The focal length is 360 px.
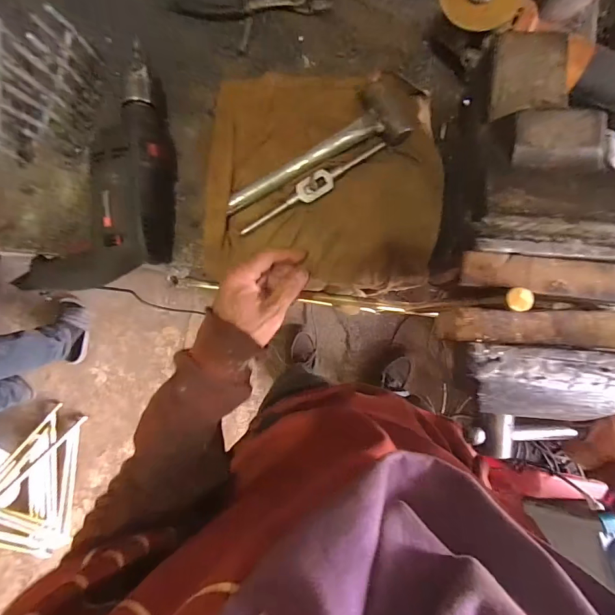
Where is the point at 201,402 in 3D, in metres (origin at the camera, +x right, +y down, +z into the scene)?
(-0.101, 0.090, 0.347)

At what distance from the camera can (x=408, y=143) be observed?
421 mm

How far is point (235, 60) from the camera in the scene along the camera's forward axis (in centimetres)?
46.6

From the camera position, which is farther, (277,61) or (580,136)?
(277,61)

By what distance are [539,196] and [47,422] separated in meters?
1.607

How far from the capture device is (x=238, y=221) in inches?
17.95

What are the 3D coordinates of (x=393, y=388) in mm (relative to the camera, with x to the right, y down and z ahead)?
(295, 277, 1248)

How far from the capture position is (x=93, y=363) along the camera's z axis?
1353mm

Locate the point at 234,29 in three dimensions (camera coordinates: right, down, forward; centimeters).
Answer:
(-9.2, -35.1, 46.1)

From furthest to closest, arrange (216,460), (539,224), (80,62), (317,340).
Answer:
1. (317,340)
2. (80,62)
3. (216,460)
4. (539,224)

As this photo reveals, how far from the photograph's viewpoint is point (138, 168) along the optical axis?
0.413 meters

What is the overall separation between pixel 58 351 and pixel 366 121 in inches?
49.06

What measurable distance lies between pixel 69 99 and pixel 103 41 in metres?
0.105

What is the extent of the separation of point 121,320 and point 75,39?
42.99 inches

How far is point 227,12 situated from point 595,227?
481mm

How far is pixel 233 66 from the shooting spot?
1.533ft

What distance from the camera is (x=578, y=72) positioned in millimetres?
380

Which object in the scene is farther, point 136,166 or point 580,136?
point 136,166

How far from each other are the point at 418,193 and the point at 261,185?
18.7 cm

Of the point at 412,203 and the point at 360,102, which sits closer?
the point at 412,203

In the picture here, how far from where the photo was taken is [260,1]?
1.483 feet

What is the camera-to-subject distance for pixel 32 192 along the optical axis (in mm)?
480

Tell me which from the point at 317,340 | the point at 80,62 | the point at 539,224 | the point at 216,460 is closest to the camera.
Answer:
the point at 539,224
